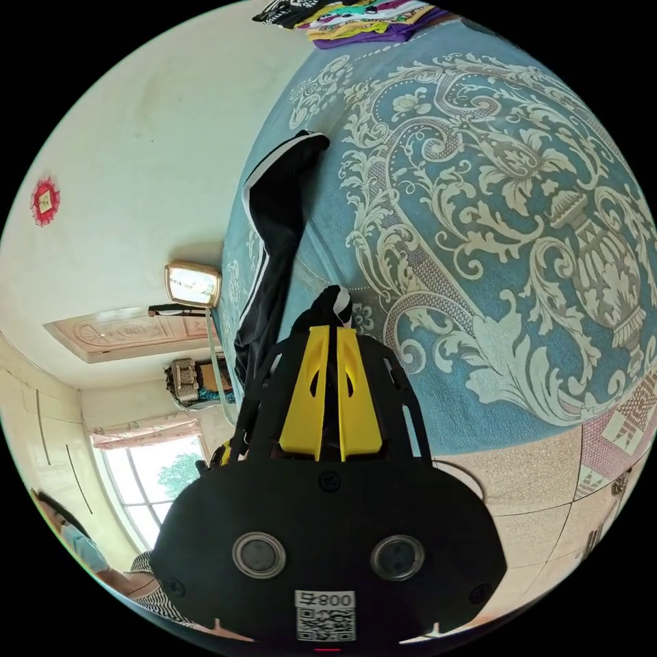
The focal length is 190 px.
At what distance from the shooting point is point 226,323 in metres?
0.980

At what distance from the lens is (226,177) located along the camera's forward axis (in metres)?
0.568

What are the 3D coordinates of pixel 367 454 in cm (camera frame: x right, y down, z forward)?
(1.3, 4.2, 5.8)

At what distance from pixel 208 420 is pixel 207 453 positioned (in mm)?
546

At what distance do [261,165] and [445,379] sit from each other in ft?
1.042

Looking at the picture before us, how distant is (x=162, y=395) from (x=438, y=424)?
11.695 feet

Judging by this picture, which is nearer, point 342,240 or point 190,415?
point 342,240

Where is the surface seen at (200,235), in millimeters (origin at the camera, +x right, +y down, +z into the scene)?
(-664, -494, 774)

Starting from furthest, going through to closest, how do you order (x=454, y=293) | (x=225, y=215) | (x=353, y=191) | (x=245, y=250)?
1. (x=225, y=215)
2. (x=245, y=250)
3. (x=353, y=191)
4. (x=454, y=293)

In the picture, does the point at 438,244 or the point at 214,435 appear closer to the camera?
the point at 438,244

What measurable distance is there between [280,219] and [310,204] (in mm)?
53

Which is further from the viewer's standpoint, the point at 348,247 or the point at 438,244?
the point at 348,247

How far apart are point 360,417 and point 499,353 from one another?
0.112 m

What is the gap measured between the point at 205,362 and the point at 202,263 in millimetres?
1897

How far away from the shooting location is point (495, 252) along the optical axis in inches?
3.77

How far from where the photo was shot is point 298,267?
0.309 m

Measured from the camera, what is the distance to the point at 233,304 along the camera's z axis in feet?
2.607

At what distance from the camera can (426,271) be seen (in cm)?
14.3

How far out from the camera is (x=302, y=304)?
0.311 meters

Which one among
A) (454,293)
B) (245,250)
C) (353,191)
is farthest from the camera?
(245,250)

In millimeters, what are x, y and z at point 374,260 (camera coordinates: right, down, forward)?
(45, -74, 185)

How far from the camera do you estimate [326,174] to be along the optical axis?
22.3 cm

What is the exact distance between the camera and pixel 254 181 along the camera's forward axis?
0.196m
